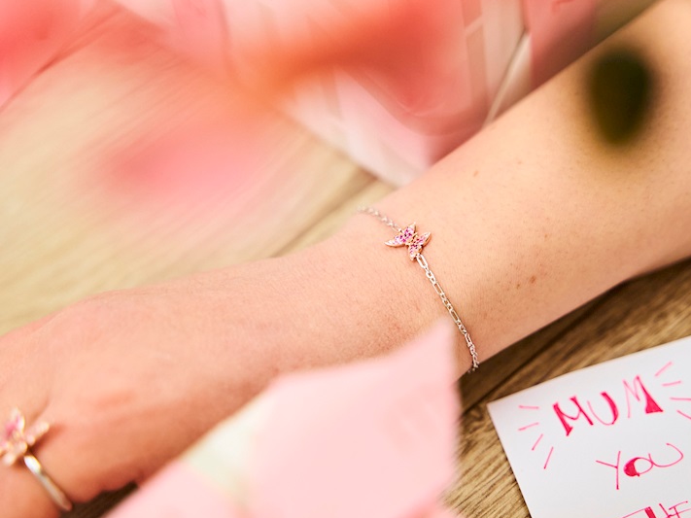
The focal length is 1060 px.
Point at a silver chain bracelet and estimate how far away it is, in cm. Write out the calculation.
Position in the image: (417, 256)
Edges: (372, 207), (477, 366)
Span in the image = √((477 - 372)² + (366 - 207)²) = 191 px
Real span ≈ 5.2 cm
Depth = focal length · real span / span in the image = 1060 · 5.2 / 191 = 28.9 cm
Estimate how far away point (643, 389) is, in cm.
28.0
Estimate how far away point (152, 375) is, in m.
0.248
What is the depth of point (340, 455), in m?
0.225
